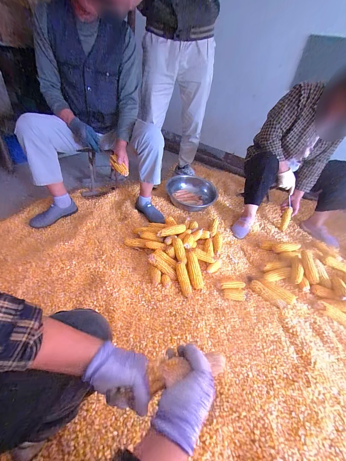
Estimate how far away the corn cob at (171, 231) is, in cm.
110.4
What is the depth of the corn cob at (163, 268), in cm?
93.7
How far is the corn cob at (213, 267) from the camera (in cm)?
99.7
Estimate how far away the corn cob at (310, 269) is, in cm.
99.3
